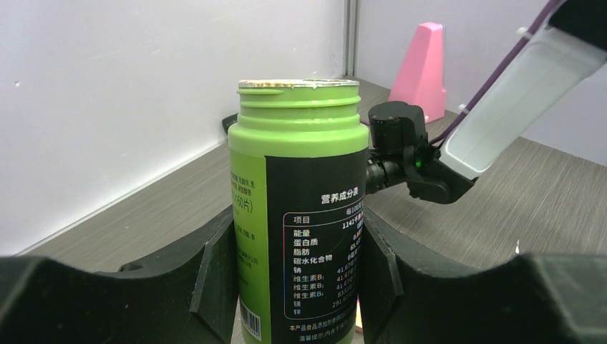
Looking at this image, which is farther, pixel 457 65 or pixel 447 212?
pixel 457 65

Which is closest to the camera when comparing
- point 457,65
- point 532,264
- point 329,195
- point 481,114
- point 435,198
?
point 532,264

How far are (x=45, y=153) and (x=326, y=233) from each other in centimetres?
56.1

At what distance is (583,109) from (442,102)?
24.1 centimetres

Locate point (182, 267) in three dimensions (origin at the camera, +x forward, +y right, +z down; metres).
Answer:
(0.073, -0.028, 0.022)

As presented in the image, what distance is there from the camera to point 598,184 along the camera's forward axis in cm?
53.2

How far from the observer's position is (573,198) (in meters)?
0.514

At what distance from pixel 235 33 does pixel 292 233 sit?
61.2 centimetres

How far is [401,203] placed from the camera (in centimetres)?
52.7

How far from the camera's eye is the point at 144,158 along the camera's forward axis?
59.5 cm

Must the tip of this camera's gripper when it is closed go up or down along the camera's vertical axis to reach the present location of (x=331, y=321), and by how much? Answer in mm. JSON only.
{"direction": "down", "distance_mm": 35}

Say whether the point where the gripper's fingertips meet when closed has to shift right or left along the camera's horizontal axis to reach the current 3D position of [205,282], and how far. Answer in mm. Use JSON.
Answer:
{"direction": "left", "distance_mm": 24}

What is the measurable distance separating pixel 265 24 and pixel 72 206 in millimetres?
511

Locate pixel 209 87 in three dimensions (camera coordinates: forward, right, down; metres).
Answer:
(0.628, -0.191, -0.173)

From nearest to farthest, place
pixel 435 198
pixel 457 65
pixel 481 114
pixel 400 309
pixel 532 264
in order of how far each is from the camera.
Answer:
1. pixel 532 264
2. pixel 400 309
3. pixel 481 114
4. pixel 435 198
5. pixel 457 65

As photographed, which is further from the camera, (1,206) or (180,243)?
(1,206)

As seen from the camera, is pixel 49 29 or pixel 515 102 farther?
pixel 49 29

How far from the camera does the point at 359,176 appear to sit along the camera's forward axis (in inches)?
4.10

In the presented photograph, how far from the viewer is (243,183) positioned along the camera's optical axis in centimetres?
10.1

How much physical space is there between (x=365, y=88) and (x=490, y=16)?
1.044 feet

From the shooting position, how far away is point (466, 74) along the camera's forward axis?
684 millimetres

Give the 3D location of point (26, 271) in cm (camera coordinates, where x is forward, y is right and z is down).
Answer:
(3.4, -3.1, 1.1)

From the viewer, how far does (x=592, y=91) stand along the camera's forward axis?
54.3 centimetres

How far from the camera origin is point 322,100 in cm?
9.2

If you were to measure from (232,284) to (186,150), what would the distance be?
0.589 m

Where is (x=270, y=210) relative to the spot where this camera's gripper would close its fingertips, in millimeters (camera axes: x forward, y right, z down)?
(-51, -7, -6)

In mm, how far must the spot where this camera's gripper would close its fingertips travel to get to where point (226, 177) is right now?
475
